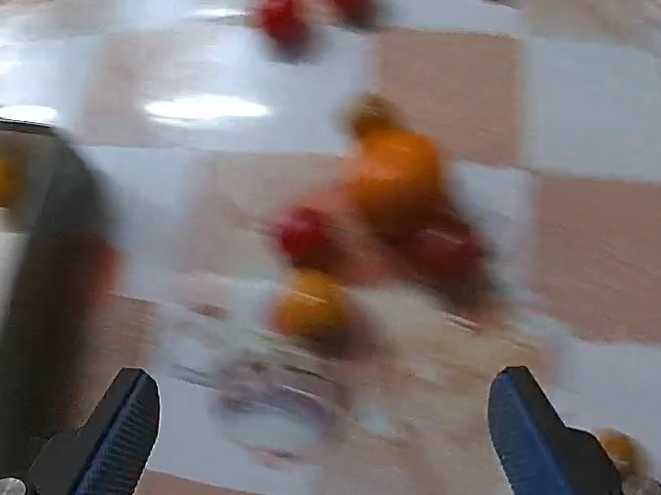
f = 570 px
Imagine a barrier running down the right edge of the frame. Which would be nearer to it sideways, the red tomato at column 281, row 18 or the yellow-orange tomato at column 393, row 175? the yellow-orange tomato
If the red tomato at column 281, row 18 started tipping sideways toward the yellow-orange tomato at column 393, row 175, which side of the red tomato at column 281, row 18, right or left as the camera sees it, would need a brace? right
